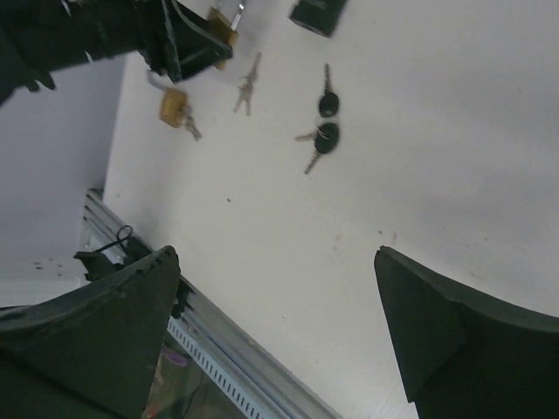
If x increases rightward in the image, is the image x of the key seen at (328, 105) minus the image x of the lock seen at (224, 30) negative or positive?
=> Positive
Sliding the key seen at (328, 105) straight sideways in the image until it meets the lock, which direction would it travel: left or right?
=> Left
